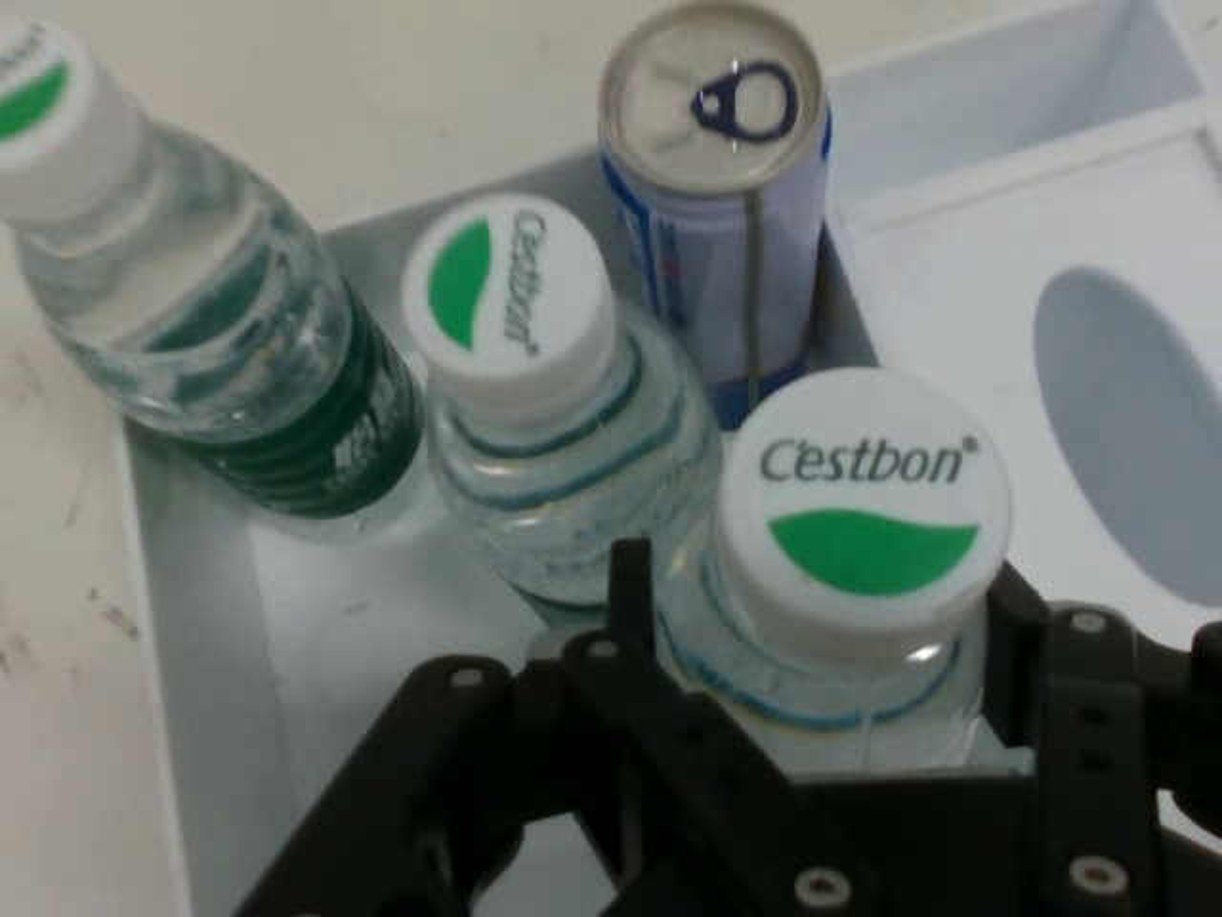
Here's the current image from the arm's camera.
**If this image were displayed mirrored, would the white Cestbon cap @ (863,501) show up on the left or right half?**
left

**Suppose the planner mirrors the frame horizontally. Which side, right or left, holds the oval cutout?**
left

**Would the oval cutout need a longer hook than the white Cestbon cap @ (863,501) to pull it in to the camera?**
yes

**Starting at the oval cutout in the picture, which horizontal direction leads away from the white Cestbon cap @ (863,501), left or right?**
right

